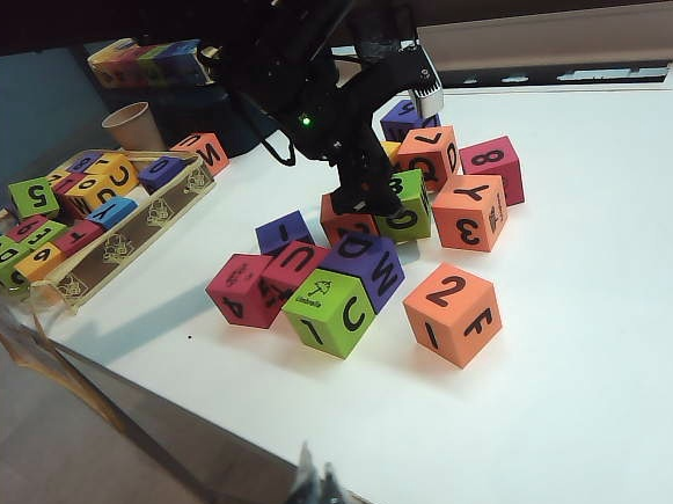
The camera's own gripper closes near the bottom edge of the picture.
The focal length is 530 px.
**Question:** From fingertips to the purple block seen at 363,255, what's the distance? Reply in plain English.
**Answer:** 37.0 cm.

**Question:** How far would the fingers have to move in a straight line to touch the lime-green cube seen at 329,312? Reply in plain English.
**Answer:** The fingertips are 32.8 cm from the lime-green cube seen at 329,312.

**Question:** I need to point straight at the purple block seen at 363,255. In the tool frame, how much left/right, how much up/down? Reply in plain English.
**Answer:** To center the purple block seen at 363,255 on the tool axis, the gripper moves 0.3 cm to the left and 14.4 cm down.

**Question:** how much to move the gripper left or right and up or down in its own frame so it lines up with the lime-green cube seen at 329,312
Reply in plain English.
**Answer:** The sideways and vertical offset from the gripper's axis to the lime-green cube seen at 329,312 is 2.8 cm to the left and 16.4 cm down.

